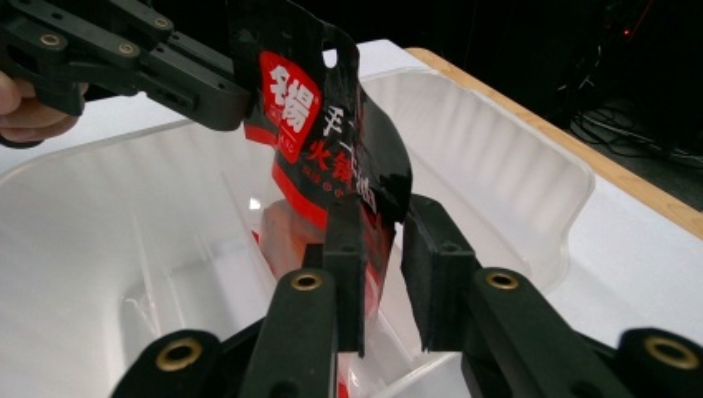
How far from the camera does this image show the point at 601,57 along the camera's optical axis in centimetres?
153.1

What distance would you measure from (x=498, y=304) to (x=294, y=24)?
0.087 meters

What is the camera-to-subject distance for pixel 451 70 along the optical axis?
1.516ft

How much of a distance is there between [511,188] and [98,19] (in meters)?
0.215

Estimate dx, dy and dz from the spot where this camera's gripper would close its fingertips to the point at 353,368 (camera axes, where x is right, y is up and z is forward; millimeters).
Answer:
(-7, -80, 75)

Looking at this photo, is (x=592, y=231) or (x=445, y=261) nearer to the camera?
(x=445, y=261)

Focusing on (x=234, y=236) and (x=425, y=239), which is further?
(x=234, y=236)

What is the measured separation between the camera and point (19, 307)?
17.0 cm

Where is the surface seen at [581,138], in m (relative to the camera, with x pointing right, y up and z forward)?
(0.963, 0.257, 1.488)

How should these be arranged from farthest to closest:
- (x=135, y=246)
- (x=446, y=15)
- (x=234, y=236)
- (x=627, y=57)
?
1. (x=627, y=57)
2. (x=446, y=15)
3. (x=234, y=236)
4. (x=135, y=246)

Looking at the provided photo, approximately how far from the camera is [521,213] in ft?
0.653

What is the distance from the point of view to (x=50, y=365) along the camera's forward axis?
0.181 meters

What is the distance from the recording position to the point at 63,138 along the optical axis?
0.306 metres

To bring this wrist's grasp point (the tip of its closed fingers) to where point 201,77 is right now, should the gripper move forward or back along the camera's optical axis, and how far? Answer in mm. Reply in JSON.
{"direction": "forward", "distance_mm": 35}

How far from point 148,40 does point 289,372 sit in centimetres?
16.1

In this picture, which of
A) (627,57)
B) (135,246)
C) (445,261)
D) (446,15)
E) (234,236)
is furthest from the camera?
(627,57)

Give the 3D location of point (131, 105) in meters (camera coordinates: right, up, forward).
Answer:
(-0.210, 0.091, 0.344)

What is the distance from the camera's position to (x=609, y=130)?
1.526m

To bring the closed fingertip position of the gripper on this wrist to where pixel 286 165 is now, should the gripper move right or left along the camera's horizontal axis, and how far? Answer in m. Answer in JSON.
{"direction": "left", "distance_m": 0.032}

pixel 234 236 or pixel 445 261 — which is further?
pixel 234 236

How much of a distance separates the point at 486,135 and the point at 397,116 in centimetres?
6.0

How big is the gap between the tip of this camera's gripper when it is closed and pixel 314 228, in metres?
0.023

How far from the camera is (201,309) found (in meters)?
0.206

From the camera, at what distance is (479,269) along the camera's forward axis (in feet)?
0.236

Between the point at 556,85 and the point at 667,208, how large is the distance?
4.155ft

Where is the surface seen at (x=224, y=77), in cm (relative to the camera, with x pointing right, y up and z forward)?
(-5.4, 5.4, 15.6)

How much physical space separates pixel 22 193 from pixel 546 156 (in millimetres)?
242
